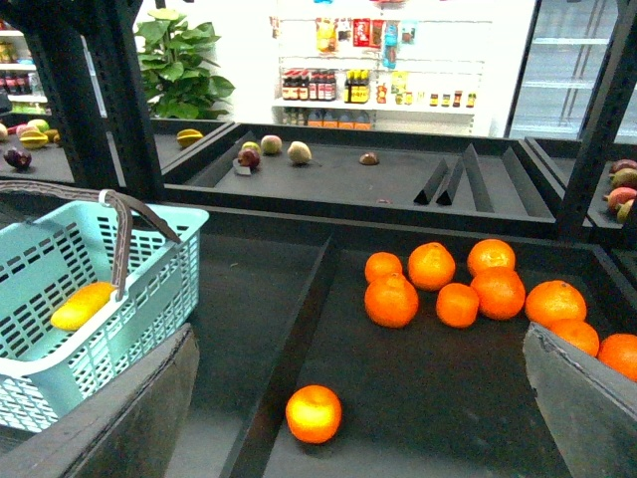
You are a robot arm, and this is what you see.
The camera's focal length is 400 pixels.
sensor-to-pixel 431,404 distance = 580 millimeters
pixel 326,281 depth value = 801 millimeters
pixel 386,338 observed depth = 696 millimeters
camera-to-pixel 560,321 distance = 635 millimeters
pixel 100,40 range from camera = 820 millimeters
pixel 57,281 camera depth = 698 millimeters
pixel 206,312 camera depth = 751 millimeters
